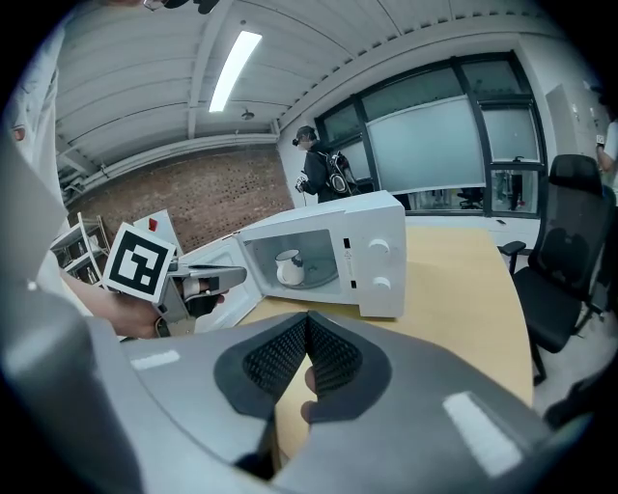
Operator: distance camera the spot at pixel (403,244)
A rough figure will do.
Robot: 8 inches, roughly.
Operator: distance from camera to the spot at pixel (231,276)? A rough figure will do.
Robot: Its depth is about 8 inches.
Operator: How far from the camera would you say the spot at pixel (251,211) is? A rough figure will do.
Robot: 115 inches.
